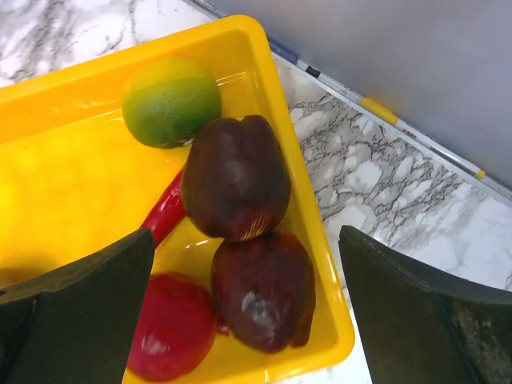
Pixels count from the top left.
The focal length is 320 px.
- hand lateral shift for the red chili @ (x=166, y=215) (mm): left by 67
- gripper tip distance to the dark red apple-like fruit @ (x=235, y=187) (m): 0.049
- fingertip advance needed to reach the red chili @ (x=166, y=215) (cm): 6.7
